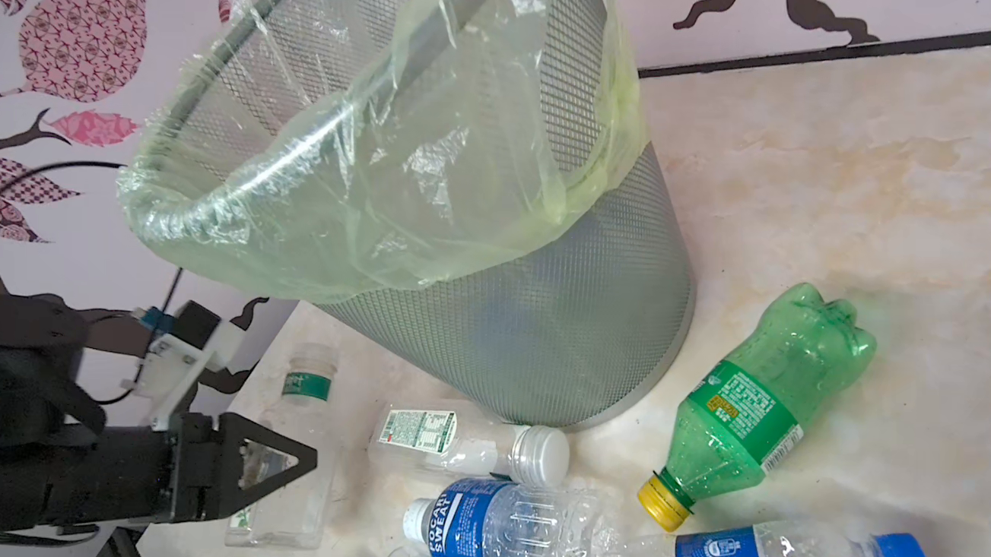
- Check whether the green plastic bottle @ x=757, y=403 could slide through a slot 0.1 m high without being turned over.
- Yes.
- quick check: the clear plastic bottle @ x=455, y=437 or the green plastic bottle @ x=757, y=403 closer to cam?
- The green plastic bottle.
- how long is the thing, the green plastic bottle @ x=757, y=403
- Around 0.160 m.
